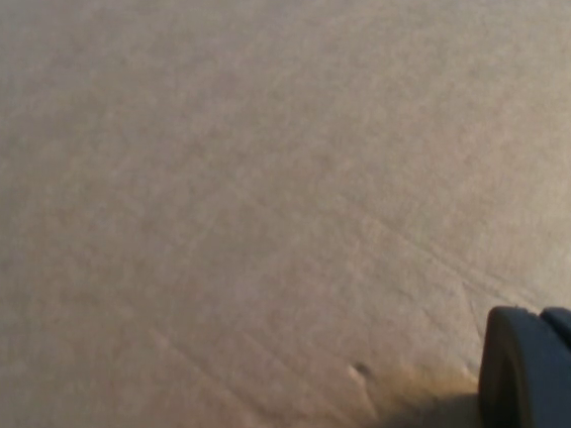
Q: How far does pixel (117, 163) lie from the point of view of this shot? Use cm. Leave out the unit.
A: 15.8
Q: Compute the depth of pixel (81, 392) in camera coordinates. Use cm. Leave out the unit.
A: 11.8
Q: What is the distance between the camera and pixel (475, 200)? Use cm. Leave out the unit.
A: 16.6
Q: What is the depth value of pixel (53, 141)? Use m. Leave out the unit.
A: 0.160
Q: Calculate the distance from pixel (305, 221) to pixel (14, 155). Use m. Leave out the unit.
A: 0.074
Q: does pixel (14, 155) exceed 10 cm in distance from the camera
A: Yes
